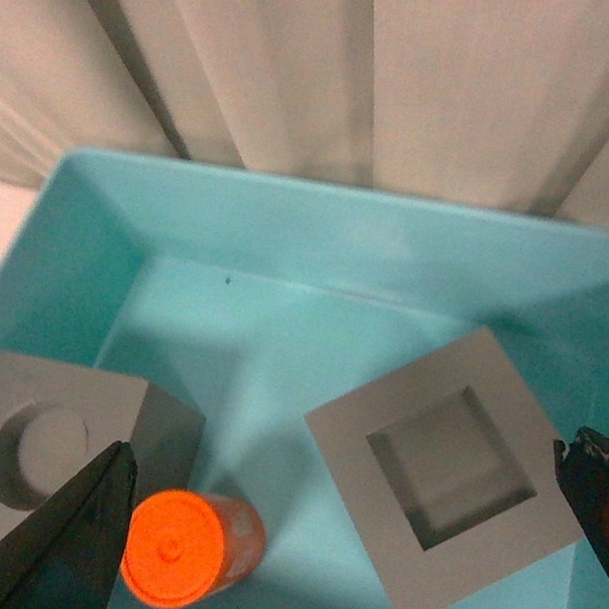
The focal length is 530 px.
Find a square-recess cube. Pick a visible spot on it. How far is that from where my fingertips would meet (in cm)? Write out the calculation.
Where the fingertips would meet: pixel (326, 446), depth ≈ 10.0 cm
Square-recess cube: pixel (450, 466), depth ≈ 21.9 cm
Forward = object depth − fingertip depth = 21.9 − 10.0 = 11.9 cm
Right of the fingertips ≈ 6.1 cm
Down from the fingertips ≈ 3.5 cm
Distance = √(forward² + right² + down²) = √(11.9² + 6.1² + 3.5²) = 13.8 cm
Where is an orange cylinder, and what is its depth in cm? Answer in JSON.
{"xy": [178, 548], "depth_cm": 21.5}
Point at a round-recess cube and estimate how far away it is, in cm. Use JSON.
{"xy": [43, 453], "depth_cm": 26.3}
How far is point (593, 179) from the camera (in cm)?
20.4
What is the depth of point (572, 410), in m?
0.288
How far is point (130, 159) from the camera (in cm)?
28.7
